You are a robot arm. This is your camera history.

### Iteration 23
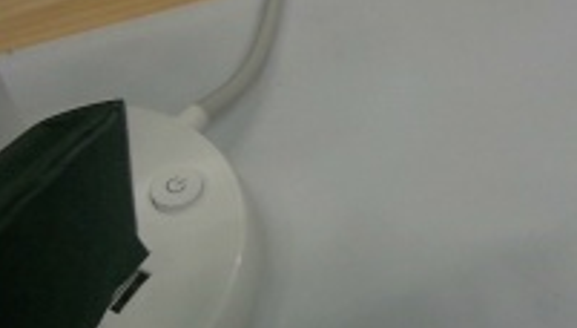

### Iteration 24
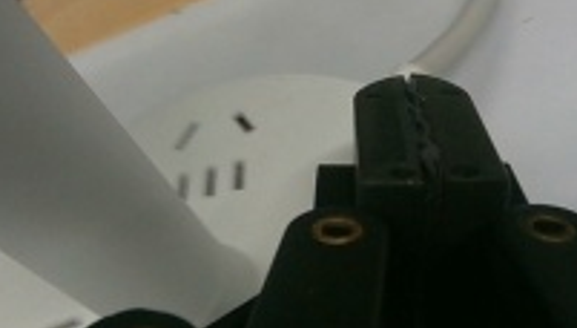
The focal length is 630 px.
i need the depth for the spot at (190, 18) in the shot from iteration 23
approximately 29.8 cm

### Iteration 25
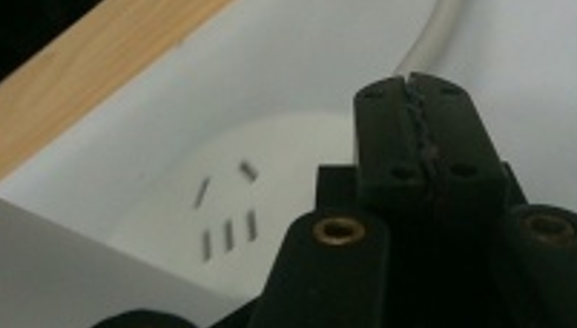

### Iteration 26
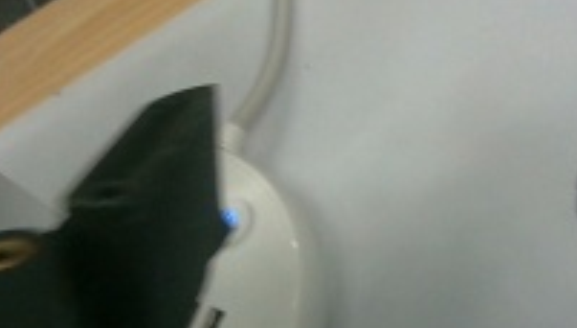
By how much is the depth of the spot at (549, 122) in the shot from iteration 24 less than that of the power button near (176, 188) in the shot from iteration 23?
4.3 cm
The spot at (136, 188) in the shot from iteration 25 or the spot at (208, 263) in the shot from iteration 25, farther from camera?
the spot at (136, 188) in the shot from iteration 25
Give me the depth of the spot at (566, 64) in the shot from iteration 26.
approximately 22.1 cm
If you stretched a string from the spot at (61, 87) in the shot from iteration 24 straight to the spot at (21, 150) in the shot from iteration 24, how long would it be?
approximately 0.8 cm
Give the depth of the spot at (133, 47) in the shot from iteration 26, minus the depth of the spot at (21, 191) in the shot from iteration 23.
23.3 cm
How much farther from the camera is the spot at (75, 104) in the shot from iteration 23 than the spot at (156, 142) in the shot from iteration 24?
11.5 cm
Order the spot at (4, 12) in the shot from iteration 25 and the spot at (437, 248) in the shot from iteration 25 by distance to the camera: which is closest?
the spot at (437, 248) in the shot from iteration 25
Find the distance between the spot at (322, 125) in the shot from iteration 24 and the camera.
approximately 13.2 cm
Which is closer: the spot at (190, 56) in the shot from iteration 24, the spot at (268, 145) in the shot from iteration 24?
the spot at (268, 145) in the shot from iteration 24
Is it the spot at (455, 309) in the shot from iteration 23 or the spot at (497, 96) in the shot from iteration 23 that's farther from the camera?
the spot at (497, 96) in the shot from iteration 23
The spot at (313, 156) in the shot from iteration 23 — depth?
approximately 23.5 cm
